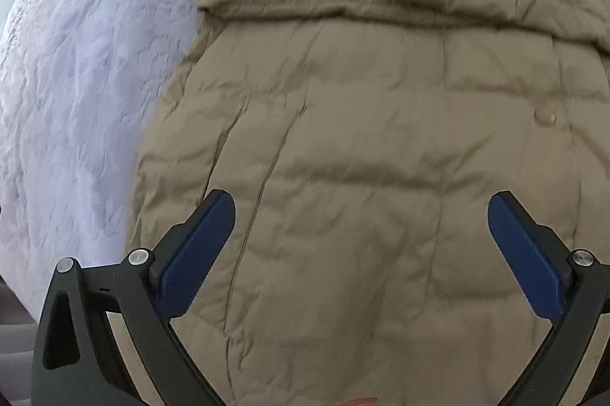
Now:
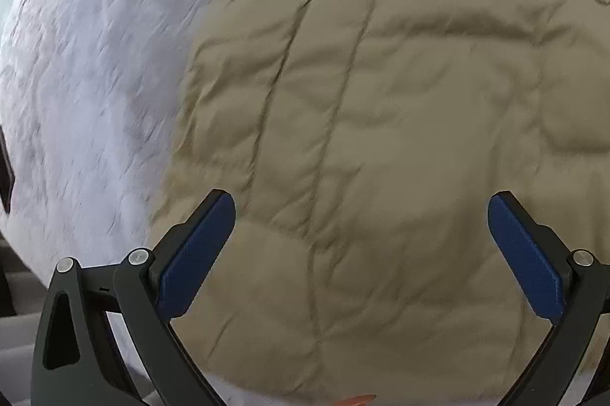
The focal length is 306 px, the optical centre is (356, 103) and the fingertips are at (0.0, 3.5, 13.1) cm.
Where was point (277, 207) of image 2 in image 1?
[203, 305]
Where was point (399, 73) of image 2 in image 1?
[297, 216]
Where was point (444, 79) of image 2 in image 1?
[337, 226]
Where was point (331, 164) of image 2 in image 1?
[239, 284]
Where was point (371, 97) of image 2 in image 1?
[272, 234]
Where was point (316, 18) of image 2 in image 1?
[233, 149]
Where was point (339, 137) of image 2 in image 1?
[245, 264]
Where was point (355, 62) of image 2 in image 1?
[261, 200]
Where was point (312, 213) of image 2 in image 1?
[226, 316]
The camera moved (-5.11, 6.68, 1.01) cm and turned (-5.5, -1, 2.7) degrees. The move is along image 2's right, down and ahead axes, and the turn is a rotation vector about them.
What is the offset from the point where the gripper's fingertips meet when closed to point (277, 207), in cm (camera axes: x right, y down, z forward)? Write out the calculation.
Same point in image 1: (203, 305)
Lens distortion: too large to triangulate
Depth by eye ≈ 15.3 cm
Right of the camera ≈ -4.2 cm
Down from the camera ≈ 5.6 cm
Offset = (right, down, depth) - fingertips = (-4.2, 5.6, 15.3) - (0.0, 3.5, 13.1) = (-4.2, 2.1, 2.2) cm
Would the fingertips close on that exact spot? no
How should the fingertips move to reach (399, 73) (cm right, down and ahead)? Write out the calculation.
Same point in image 1: (297, 216)
Lens distortion: small
Corrected for the turn = (297, 216) rotated by (5.5, 1, -2.7) degrees = (309, 186)
Shift in y = 186 - 73 = 113 px
Pixels from centre = 186 - 103 = 83 px
Depth = (focal length · move down - pixels from centre · move ahead) / shift = (306 · 6.68 - 83 · 1.01) / 113 = (2044.08 - 83.83) / 113 = 1960.25 / 113 = 17.3 cm
Right of the camera = (x - centre x) · depth / focal length = (399 - 356) · 17.3 / 306 = 2.4 cm
Down from the camera = (y - centre y) · depth / focal length = (73 - 103) · 17.3 / 306 = -1.7 cm
Offset = (right, down, depth) - fingertips = (2.4, -1.7, 17.3) - (0.0, 3.5, 13.1) = (2.4, -5.2, 4.2) cm
Would the fingertips close on that exact spot? no
